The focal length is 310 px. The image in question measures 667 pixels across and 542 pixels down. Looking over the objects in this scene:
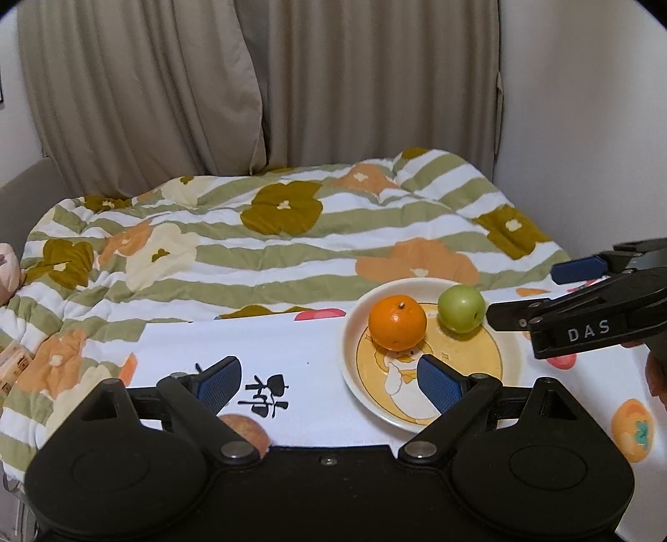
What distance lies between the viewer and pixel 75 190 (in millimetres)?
1134

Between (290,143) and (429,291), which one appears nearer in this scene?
(429,291)

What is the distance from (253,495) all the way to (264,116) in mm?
1248

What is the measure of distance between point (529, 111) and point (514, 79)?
17.0cm

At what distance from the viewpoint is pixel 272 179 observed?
1.028 meters

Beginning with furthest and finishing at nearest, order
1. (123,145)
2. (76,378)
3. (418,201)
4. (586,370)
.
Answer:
(123,145), (418,201), (76,378), (586,370)

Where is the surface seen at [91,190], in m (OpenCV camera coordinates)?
(-1.184, -0.497, 1.163)

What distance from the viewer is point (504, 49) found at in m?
0.856

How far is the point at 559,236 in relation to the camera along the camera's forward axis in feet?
2.961

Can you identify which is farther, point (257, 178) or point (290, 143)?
point (290, 143)

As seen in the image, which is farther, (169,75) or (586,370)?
(169,75)

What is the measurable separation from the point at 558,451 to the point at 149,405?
0.386 feet

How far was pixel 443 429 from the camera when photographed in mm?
68

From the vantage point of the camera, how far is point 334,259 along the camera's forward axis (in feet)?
2.438

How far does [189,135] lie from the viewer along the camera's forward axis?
1097mm

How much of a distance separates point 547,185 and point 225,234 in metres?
1.150

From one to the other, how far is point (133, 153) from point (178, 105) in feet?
1.089

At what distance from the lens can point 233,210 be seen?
94.9 centimetres

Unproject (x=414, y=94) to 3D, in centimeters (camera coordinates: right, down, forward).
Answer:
(35.7, -80.7, 107.0)

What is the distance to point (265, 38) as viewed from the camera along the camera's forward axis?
852 millimetres

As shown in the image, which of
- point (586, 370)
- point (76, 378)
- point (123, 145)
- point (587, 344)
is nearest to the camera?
point (587, 344)

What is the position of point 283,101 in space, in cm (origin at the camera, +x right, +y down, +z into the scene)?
(-17.1, -72.0, 102.4)

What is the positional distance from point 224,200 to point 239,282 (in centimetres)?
44.8
